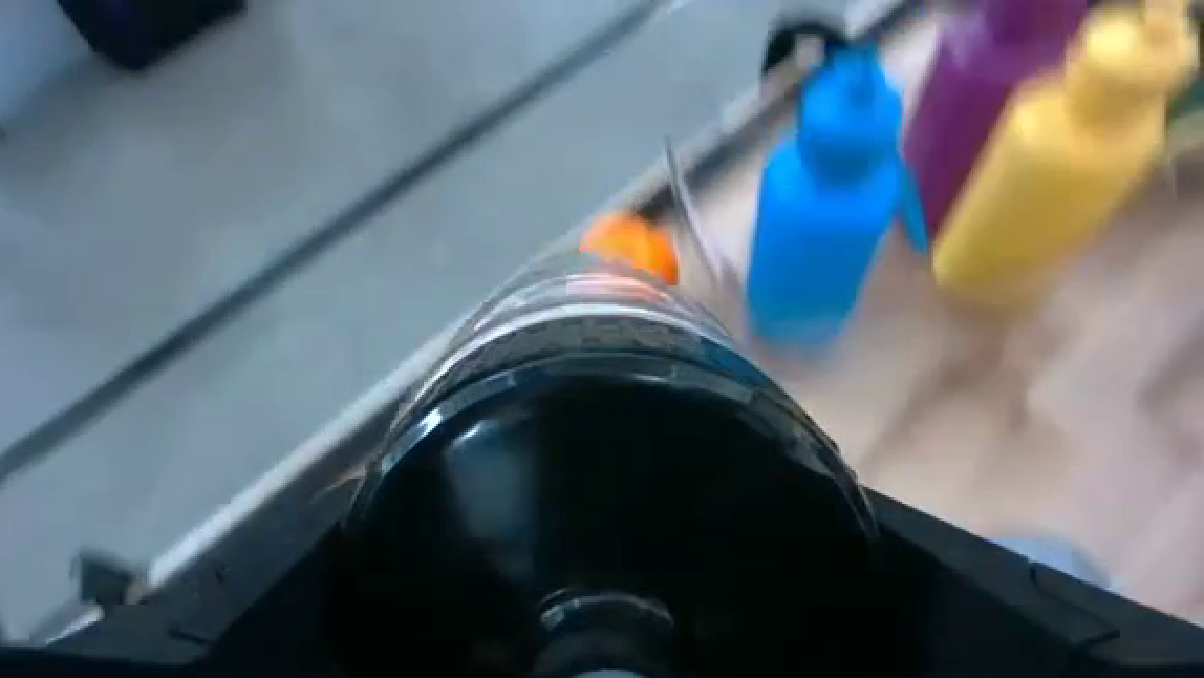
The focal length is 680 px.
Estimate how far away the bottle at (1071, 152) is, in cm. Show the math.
Real span ≈ 7.6 cm
Edges: (1010, 104), (1127, 196)
Apparent span = √((1127 − 1010)² + (196 − 104)²) = 149 px
Depth = focal length × real span / apparent span = 680 × 7.6 / 149 = 34.7 cm
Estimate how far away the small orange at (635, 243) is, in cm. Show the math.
Real span ≈ 6.5 cm
Edges: (590, 227), (677, 259)
Apparent span = √((677 − 590)² + (259 − 227)²) = 93 px
Depth = focal length × real span / apparent span = 680 × 6.5 / 93 = 47.5 cm
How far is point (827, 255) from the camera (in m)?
0.37
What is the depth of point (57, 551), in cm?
150.9
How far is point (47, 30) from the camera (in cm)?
247.8
